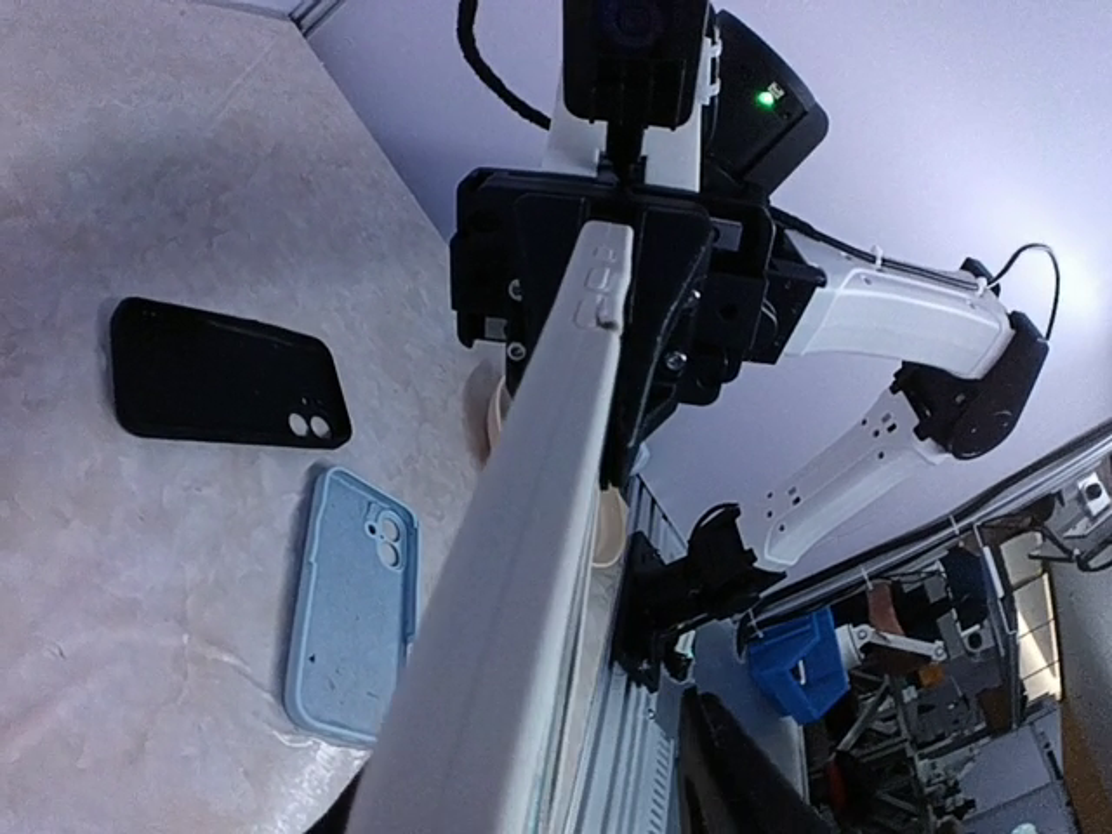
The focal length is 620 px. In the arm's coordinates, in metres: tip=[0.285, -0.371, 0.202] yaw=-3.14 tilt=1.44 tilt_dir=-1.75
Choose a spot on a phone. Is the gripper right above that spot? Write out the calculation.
Phone: at (198, 374)
Where the gripper would land: (150, 795)
Gap right in the picture ~ -0.065 m (measured in the arm's xy plane; from this camera angle, the point appears right of the landing spot)
Gap up in the picture ~ 0.194 m
Picture right, in the arm's axes = (cos(yaw), sin(yaw)) = (cos(-3.14), sin(-3.14)) = (-1.000, -0.002)
Picture up, in the arm's axes = (-sin(yaw), cos(yaw)) = (0.002, -1.000)
Move = gap right * picture right + gap up * picture up = -0.065 * (-1.000, -0.002) + 0.194 * (0.002, -1.000) = (0.065, -0.194) m
Goal = tip + move = (0.285, -0.371) + (0.065, -0.194) = (0.350, -0.565) m
Distance to move = sqrt(0.065**2 + (-0.194)**2) = 0.205 m
Lined up (within 0.02 m)? 0.205 >= 0.02, so no
